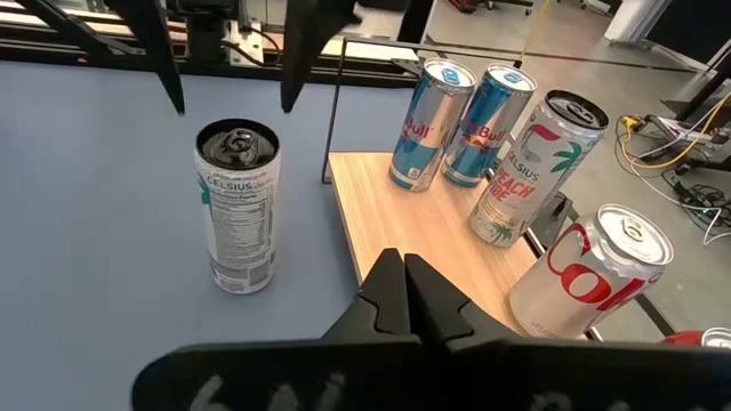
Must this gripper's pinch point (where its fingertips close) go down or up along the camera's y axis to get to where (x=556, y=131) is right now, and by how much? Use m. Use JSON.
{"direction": "up", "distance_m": 0.078}

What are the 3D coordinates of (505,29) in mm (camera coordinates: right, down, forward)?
(1384, -1837, 3792)

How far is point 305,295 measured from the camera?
36.1 cm

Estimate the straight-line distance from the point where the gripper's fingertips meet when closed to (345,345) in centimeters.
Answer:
7.4

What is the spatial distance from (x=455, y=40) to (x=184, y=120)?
3248mm

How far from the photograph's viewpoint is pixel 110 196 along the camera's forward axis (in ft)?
1.264

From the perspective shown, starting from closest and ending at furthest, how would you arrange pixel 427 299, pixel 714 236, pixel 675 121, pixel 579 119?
pixel 427 299 < pixel 579 119 < pixel 714 236 < pixel 675 121

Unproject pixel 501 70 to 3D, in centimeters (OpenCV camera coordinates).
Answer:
(13.5, -14.1, 37.9)

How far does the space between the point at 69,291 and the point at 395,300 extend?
35.7 centimetres

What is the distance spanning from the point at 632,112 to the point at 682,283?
183.8 cm

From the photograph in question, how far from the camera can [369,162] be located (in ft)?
1.463

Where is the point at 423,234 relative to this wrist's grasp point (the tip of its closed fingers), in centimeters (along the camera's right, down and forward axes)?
(4.4, 0.9, 27.8)

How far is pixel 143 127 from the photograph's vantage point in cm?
46.6

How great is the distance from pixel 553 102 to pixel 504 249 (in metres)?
0.159

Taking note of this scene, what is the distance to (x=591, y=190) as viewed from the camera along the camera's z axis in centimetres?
214.9

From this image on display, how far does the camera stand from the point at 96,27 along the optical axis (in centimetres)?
54.3

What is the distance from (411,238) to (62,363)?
0.306 metres

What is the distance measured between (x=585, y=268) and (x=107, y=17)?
28.72 inches

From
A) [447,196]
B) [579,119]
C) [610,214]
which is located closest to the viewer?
[610,214]

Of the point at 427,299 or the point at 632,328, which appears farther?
the point at 632,328

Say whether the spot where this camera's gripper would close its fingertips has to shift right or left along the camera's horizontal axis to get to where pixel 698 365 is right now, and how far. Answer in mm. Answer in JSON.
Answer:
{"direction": "right", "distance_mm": 22}

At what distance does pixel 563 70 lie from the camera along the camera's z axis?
335.1cm

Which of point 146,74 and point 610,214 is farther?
point 146,74

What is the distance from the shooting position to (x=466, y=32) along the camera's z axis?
3463 millimetres

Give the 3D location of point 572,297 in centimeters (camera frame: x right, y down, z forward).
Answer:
(15.1, 6.7, 27.6)

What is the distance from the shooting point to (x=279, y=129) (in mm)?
525

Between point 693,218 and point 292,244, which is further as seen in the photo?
point 693,218
